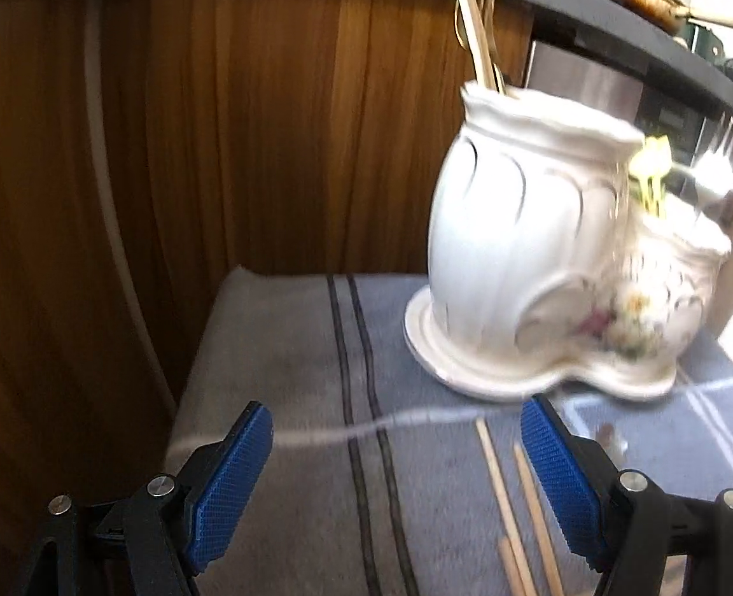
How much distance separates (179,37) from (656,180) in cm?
41.5

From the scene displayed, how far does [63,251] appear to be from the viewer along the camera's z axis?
273mm

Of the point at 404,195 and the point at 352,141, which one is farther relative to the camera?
the point at 404,195

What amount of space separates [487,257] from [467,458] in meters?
0.097

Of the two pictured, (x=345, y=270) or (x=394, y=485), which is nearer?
(x=394, y=485)

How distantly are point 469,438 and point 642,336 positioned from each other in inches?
4.09

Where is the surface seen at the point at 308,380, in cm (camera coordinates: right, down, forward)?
(-3.2, 4.4, 20.7)

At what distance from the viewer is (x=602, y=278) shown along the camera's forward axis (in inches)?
5.70

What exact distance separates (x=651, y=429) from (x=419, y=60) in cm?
38.6

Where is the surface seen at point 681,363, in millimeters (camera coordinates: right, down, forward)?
(247, 52, 233)

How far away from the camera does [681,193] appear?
1.675ft

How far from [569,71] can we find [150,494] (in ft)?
1.728

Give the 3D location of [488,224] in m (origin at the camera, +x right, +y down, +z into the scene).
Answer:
(0.047, -0.029, 0.145)

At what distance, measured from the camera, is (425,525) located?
14.5 cm

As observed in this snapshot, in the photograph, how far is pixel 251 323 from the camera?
0.795 ft

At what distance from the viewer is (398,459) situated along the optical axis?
0.172m

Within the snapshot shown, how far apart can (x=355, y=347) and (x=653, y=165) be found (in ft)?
0.702

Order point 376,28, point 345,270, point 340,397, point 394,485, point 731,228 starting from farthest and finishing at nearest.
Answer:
point 731,228
point 345,270
point 376,28
point 340,397
point 394,485

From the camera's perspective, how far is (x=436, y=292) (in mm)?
191

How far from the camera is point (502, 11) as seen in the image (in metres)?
0.321

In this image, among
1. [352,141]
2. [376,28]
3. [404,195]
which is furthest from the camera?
[404,195]

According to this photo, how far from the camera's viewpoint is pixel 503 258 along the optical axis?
146mm

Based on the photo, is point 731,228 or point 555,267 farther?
point 731,228
